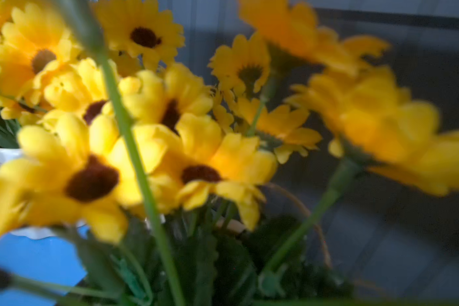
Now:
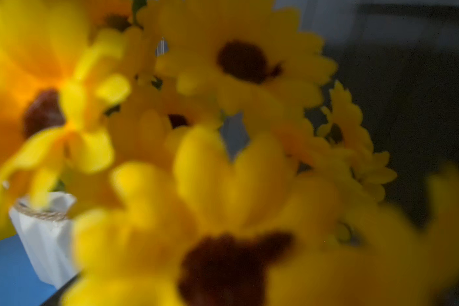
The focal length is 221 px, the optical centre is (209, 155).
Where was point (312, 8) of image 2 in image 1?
[226, 6]
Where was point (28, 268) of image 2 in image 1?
out of view
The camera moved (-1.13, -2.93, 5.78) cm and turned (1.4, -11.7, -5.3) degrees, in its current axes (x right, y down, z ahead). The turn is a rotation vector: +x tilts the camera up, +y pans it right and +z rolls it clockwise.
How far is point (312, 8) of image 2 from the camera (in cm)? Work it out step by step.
Match in image 1: (226, 6)
Lens distortion: small, but non-square pixels can throw off triangulation
Depth by eye ~ 25.3 cm
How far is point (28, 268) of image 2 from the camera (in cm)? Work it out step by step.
Match in image 1: out of view, so can't triangulate
Depth by eye ~ 16.4 cm
